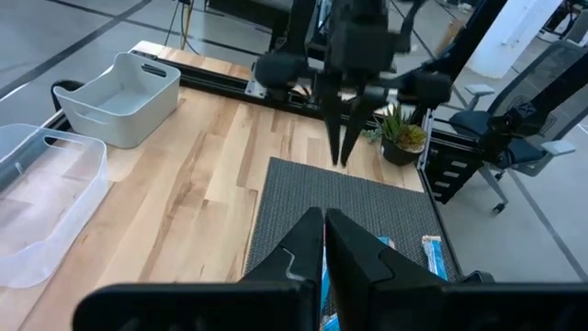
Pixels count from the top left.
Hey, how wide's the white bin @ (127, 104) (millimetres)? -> 222 millimetres
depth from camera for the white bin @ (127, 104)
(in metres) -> 0.62 metres
